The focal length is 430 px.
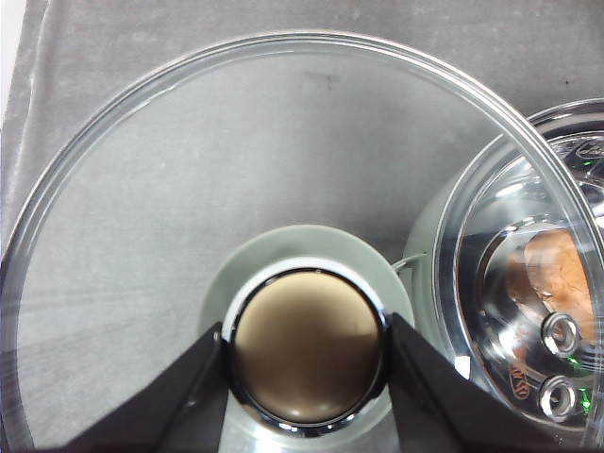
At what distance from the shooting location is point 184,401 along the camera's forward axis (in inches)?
3.19

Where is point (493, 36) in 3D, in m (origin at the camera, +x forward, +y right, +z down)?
(0.451, 0.187, -0.198)

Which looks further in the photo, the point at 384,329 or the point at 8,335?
the point at 8,335

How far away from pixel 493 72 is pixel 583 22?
113 mm

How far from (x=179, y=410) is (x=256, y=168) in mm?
372

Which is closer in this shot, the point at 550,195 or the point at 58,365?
the point at 550,195

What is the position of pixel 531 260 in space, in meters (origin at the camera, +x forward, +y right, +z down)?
(0.319, 0.161, 0.025)

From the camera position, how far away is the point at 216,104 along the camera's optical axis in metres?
0.459

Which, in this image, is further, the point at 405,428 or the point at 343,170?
the point at 343,170

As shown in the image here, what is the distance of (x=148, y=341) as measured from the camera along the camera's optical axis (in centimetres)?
40.4

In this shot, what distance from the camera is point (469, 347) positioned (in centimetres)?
26.2

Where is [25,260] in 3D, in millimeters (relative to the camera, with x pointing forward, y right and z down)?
(167, -112, 13)

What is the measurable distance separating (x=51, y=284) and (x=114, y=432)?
0.418 m

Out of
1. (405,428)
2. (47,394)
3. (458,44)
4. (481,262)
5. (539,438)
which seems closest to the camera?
(539,438)

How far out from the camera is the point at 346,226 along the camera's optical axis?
0.418m

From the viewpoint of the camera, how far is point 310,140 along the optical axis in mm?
442

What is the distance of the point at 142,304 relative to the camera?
41.3 cm

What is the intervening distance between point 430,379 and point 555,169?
13.0 cm

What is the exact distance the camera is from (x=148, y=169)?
446 mm

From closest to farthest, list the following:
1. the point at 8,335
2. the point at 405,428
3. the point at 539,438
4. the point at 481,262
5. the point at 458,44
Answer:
1. the point at 539,438
2. the point at 405,428
3. the point at 8,335
4. the point at 481,262
5. the point at 458,44

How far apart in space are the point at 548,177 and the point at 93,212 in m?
0.413

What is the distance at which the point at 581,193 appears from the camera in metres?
0.178

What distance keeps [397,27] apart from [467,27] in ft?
0.239
